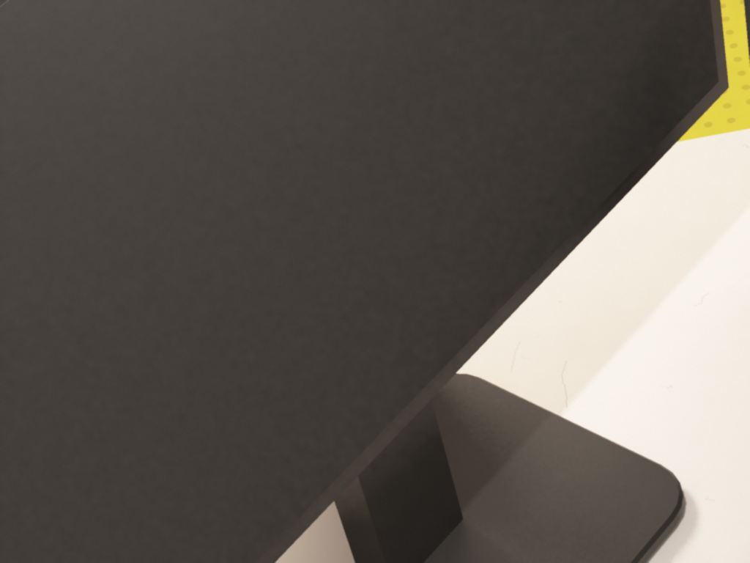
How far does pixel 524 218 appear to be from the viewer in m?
0.951

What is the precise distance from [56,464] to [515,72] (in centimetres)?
28.3

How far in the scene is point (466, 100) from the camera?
88.1 centimetres

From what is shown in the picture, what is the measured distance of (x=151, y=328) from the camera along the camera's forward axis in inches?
30.50

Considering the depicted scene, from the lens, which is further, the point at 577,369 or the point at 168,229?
the point at 577,369

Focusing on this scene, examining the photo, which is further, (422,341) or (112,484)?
(422,341)

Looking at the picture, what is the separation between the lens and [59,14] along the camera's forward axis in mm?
681

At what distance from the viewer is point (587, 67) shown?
37.29 inches

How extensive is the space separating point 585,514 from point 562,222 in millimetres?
151

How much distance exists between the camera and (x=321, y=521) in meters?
1.045

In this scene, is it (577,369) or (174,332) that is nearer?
(174,332)

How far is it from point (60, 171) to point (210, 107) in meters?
0.074

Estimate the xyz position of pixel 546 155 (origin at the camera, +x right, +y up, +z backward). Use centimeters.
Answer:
(8.1, 5.9, -94.7)

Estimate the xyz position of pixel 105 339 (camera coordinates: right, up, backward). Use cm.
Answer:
(-10.1, -2.2, -75.7)

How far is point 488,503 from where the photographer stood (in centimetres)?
103.1

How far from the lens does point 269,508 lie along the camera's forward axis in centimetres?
87.7

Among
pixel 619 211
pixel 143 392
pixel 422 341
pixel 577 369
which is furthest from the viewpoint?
pixel 619 211

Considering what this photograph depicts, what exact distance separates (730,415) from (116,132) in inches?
17.73

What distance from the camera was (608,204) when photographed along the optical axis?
1.008m

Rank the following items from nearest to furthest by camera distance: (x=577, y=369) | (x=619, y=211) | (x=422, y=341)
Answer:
1. (x=422, y=341)
2. (x=577, y=369)
3. (x=619, y=211)

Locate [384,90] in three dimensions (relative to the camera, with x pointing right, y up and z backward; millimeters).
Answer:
(4, 79, -834)

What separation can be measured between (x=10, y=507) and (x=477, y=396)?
1.267ft

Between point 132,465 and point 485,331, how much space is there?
0.750 ft
